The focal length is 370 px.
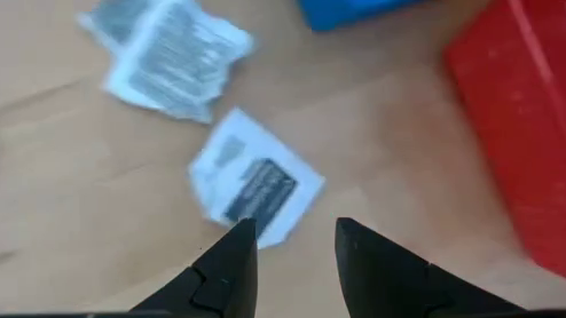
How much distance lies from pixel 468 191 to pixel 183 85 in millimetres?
153

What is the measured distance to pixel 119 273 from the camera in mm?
155

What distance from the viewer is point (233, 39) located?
0.161 metres

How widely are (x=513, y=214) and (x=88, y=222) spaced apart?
0.208 m

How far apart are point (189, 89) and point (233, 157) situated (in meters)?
0.036

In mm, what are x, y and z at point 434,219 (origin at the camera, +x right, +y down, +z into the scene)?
(77, 31, 193)

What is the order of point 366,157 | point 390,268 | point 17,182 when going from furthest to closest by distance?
point 366,157
point 17,182
point 390,268

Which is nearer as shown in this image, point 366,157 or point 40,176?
point 40,176

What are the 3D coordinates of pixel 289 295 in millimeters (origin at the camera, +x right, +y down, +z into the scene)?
(3, 64, 172)

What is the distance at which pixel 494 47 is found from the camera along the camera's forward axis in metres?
0.162

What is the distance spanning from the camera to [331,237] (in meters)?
0.179

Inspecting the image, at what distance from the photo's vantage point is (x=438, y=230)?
193 mm

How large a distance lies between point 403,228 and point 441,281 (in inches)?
4.95

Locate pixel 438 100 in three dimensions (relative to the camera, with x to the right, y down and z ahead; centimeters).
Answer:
(8.1, -3.1, 20.0)

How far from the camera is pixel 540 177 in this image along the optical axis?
16.9cm

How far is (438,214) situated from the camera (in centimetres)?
19.4

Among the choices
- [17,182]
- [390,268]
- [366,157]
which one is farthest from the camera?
[366,157]

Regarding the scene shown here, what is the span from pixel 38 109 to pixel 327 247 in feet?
0.472

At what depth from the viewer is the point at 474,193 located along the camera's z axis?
20.0cm

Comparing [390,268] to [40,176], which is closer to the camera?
[390,268]

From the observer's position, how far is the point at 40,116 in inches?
6.02

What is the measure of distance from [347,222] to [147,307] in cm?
6.0

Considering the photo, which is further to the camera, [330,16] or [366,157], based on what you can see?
[366,157]
